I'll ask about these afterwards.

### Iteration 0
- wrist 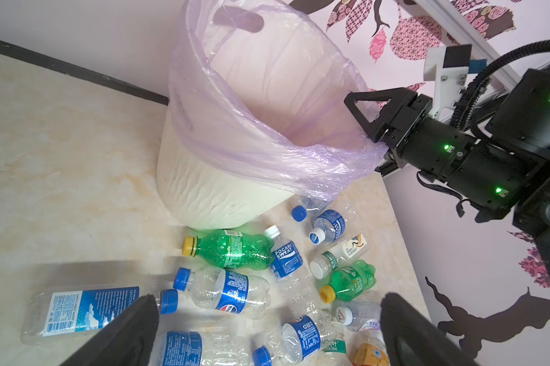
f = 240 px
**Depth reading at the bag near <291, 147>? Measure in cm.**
21.4 centimetres.

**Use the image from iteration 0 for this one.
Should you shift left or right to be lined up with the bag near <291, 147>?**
Right.


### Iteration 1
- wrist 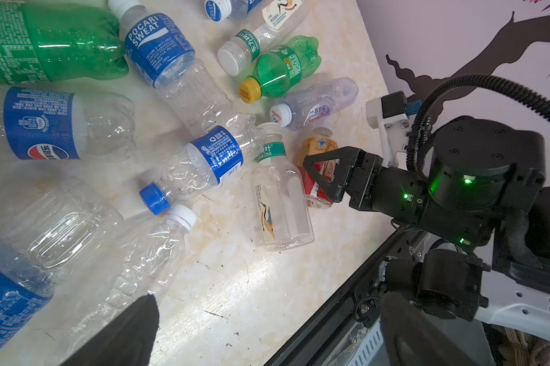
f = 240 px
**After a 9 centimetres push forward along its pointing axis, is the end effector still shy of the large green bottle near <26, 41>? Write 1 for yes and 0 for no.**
1


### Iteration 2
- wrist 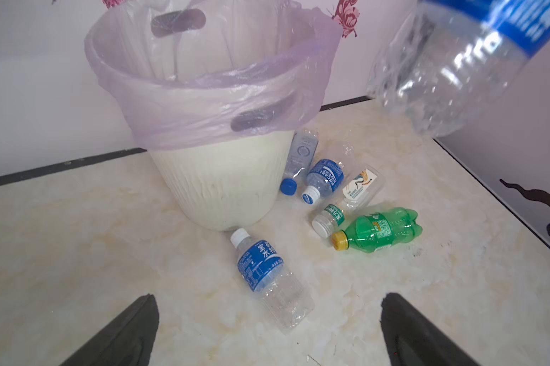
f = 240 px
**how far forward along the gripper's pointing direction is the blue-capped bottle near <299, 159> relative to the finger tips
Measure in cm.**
39.5 centimetres.


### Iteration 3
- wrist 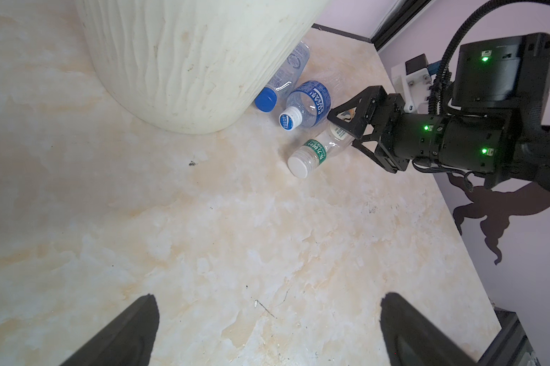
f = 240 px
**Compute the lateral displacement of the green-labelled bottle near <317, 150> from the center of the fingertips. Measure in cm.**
Right by 8.0 centimetres.

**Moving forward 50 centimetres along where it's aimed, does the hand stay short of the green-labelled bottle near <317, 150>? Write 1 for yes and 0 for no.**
0

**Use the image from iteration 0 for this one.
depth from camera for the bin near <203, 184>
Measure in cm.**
30.7 centimetres.


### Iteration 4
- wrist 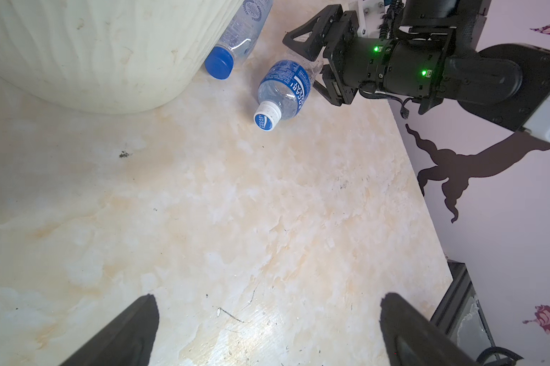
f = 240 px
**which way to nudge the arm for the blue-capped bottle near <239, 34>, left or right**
Left.

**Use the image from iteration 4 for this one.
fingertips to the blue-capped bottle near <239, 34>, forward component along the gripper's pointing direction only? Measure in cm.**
27.4 centimetres.


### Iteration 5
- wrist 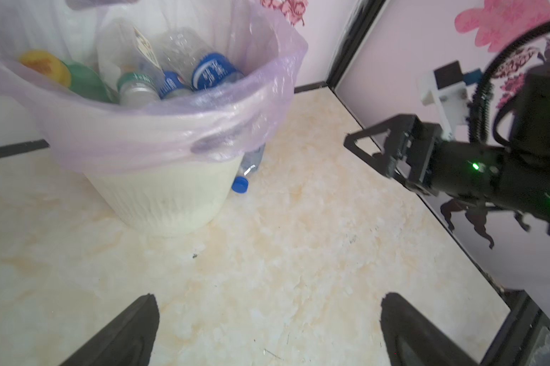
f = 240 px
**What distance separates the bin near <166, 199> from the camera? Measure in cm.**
28.6 centimetres.

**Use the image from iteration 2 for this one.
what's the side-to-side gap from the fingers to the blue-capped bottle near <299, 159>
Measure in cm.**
Right by 7.3 centimetres.

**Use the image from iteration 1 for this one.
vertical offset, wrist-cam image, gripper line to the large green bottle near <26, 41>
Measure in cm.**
Up by 9.1 centimetres.

